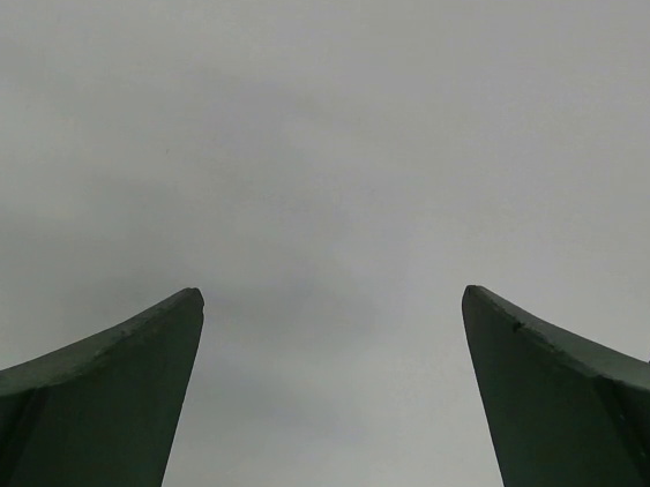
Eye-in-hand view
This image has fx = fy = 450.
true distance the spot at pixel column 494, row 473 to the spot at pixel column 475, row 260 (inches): 5.1
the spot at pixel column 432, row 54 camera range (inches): 9.1
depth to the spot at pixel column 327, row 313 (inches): 9.5
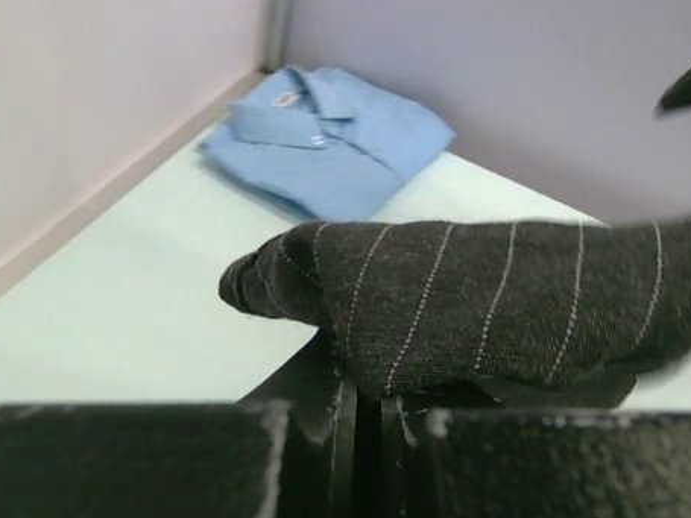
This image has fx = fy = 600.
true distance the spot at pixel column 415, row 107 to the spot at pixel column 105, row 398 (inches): 20.6
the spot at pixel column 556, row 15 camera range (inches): 25.9
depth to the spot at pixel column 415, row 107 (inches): 30.8
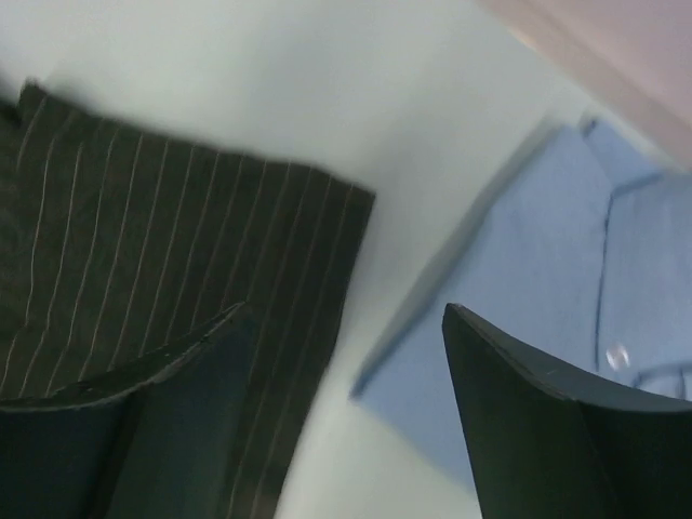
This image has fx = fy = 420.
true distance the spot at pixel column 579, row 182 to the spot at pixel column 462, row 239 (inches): 2.9
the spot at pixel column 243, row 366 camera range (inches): 5.5
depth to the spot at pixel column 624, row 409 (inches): 2.1
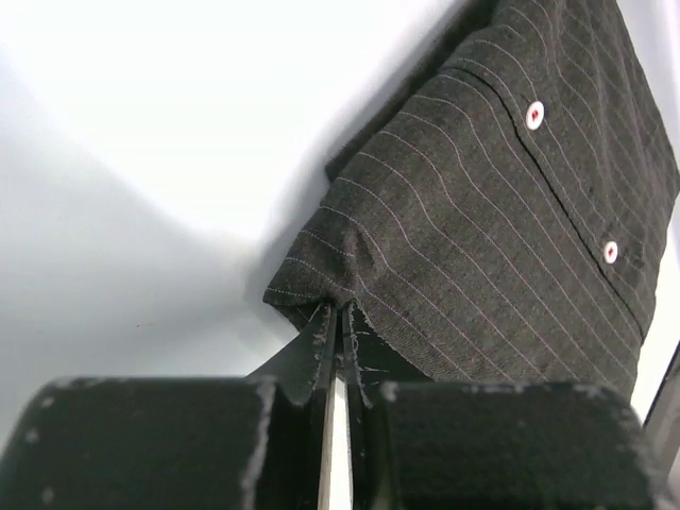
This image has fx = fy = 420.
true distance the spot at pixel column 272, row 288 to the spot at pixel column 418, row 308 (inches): 2.2
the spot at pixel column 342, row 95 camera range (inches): 6.2
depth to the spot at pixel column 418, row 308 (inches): 6.2
